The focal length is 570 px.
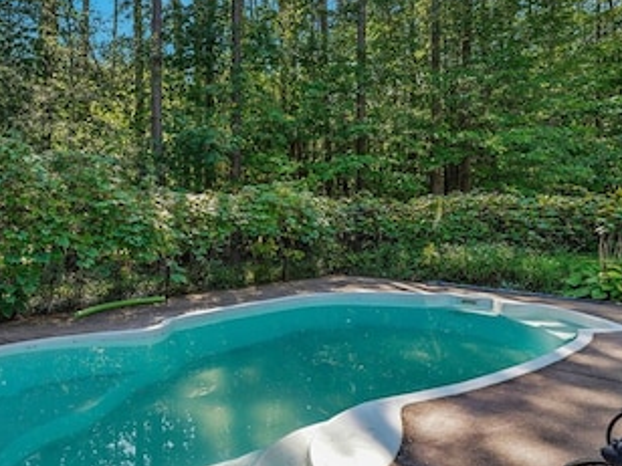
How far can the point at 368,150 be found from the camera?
13066 mm

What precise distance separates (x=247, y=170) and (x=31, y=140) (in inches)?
189

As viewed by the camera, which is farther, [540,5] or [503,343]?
[540,5]

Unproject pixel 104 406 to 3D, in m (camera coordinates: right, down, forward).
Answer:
(-1.66, 1.38, 4.41)

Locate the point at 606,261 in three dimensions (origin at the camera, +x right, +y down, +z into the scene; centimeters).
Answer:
(382, 35, 837)

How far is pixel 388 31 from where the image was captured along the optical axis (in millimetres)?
13580

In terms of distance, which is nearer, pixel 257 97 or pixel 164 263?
pixel 164 263

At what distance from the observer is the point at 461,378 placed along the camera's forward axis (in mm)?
5457

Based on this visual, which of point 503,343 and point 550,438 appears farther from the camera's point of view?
point 503,343

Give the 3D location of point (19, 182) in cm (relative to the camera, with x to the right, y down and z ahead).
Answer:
(-294, -51, 536)

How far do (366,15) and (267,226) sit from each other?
24.1 ft

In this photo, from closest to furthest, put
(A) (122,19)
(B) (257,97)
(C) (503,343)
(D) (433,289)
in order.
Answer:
1. (C) (503,343)
2. (D) (433,289)
3. (B) (257,97)
4. (A) (122,19)

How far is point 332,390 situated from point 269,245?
12.1 ft

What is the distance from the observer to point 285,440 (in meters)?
3.31

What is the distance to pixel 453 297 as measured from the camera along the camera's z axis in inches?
291

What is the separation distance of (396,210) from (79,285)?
18.6 feet

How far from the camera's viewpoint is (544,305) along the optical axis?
22.7ft

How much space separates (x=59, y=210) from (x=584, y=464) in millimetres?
5262

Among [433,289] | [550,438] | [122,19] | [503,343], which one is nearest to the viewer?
[550,438]

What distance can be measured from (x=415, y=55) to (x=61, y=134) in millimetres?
8495

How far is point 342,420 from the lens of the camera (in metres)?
3.42

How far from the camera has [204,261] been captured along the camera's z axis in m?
7.72

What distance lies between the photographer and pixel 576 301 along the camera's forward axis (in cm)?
756
